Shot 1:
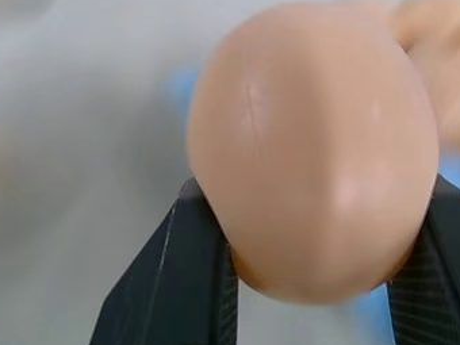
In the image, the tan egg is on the right.
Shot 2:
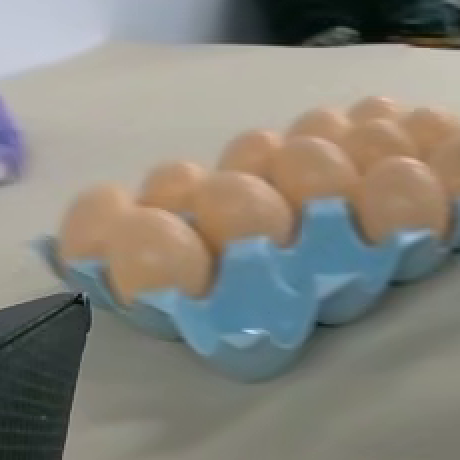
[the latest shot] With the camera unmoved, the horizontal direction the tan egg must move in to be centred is right.
